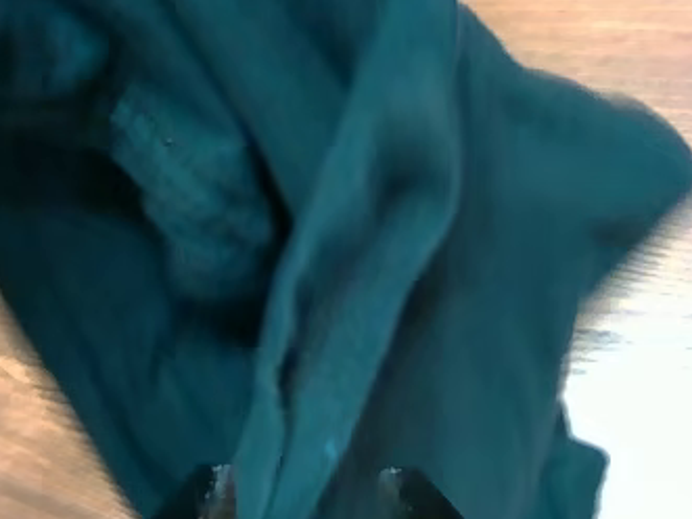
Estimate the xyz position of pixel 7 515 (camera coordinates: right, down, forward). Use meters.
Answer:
(-0.203, 0.154, 0.394)

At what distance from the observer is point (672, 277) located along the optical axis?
376 millimetres

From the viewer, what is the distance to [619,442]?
35.0 centimetres

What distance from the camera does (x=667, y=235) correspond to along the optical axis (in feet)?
1.265

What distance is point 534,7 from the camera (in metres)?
0.462

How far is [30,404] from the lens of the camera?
41.9cm

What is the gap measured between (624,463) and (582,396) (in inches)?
1.46

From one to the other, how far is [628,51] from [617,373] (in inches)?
8.15

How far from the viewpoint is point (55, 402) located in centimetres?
41.6

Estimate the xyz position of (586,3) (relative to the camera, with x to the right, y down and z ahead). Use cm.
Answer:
(15.8, -16.9, 45.5)

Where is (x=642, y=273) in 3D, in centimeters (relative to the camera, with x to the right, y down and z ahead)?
(16.1, 0.7, 38.0)

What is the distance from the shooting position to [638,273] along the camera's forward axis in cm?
38.0

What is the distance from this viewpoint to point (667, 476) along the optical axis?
1.115 ft

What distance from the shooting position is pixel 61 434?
0.407 metres
